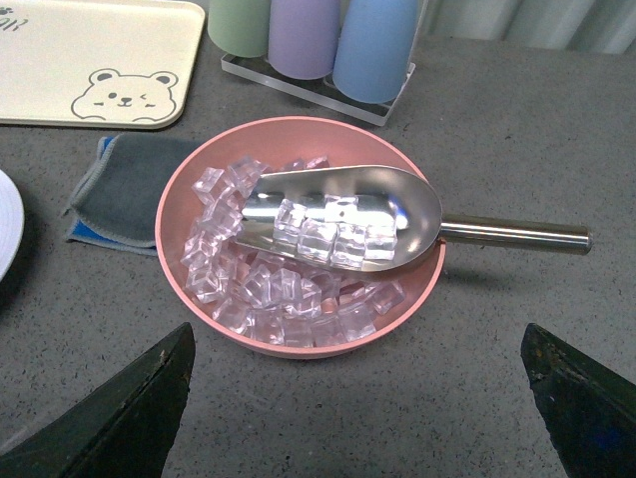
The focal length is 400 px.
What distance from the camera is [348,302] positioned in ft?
0.97

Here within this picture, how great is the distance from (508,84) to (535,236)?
1.261 feet

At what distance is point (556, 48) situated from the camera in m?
0.65

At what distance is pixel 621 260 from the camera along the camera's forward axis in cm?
39.8

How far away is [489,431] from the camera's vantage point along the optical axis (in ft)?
0.96

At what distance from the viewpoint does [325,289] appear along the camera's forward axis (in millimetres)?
292

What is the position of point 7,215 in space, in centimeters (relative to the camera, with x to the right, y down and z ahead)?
(-25.7, -1.9, 32.5)

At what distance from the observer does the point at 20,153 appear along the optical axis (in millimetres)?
403

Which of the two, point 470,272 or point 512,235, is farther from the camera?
point 470,272

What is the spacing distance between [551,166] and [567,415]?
46.4 centimetres

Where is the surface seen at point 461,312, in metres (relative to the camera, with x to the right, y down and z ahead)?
(0.126, 0.064, 0.346)

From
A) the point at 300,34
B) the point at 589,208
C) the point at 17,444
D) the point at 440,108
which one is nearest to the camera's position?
the point at 17,444

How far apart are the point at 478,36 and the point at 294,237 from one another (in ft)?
1.85

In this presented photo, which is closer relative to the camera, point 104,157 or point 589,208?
point 104,157

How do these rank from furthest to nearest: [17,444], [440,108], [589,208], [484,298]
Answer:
[440,108] > [589,208] > [484,298] > [17,444]

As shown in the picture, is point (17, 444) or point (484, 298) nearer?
point (17, 444)

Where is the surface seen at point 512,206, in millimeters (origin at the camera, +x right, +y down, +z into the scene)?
(209, -35, 426)

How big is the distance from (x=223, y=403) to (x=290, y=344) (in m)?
0.08

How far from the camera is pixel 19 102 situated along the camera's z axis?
17.30 inches

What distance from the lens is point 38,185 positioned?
381 mm

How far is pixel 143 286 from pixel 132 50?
35.1cm

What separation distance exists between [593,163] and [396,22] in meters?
0.31

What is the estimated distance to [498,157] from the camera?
470 millimetres
